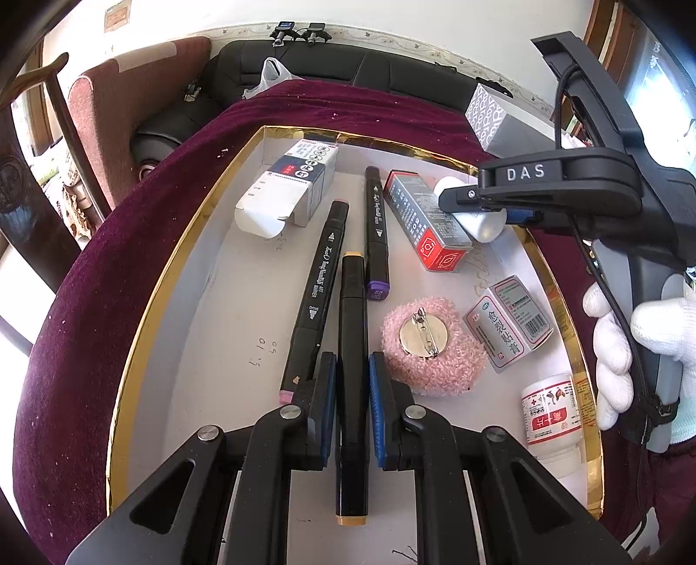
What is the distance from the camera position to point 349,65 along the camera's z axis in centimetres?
98.8

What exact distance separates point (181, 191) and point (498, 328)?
0.850ft

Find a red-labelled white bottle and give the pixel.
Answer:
(553, 417)

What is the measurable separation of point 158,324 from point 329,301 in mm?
87

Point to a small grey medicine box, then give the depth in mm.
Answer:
[509, 322], 129 mm

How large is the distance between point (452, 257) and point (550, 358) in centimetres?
10.1

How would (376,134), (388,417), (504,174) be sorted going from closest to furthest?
(388,417) → (504,174) → (376,134)

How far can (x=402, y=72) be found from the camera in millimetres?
1014

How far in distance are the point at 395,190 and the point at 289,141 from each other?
108 mm

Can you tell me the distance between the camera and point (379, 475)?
101mm

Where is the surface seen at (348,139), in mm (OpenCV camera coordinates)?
(-1, -143, 217)

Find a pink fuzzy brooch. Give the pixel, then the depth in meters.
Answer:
(433, 343), 0.119 meters

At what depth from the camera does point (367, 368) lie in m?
0.12

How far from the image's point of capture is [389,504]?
0.09 m

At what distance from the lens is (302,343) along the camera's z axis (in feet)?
0.39

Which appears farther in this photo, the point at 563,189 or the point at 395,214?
the point at 395,214

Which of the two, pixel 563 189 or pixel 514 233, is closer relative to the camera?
pixel 563 189

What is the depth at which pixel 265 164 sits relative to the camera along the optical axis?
22.5 cm

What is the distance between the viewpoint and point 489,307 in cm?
14.1

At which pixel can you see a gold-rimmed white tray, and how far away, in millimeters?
(187, 261), 114 millimeters

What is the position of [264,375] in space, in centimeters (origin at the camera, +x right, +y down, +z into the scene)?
(-4.1, 3.9, 12.0)
